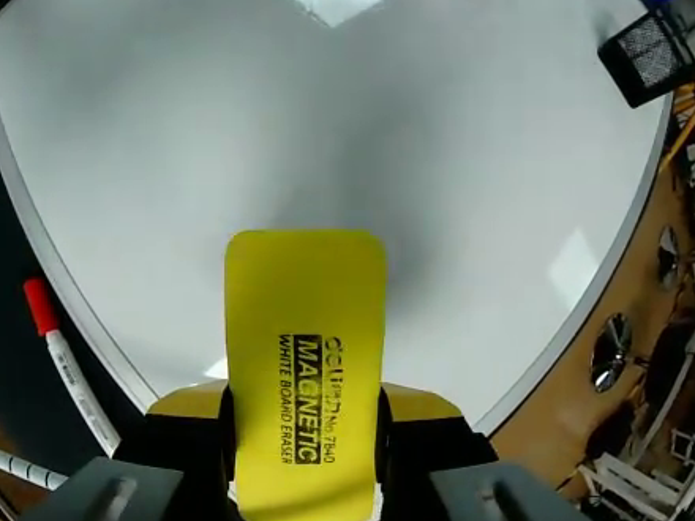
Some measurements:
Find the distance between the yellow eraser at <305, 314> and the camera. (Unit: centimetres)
9.0 cm
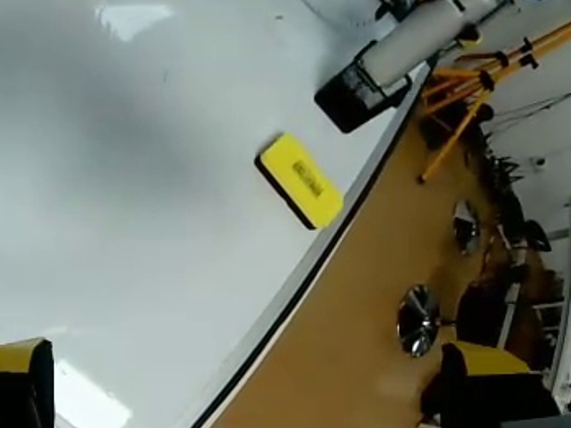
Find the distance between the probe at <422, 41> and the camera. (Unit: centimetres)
31.3 cm
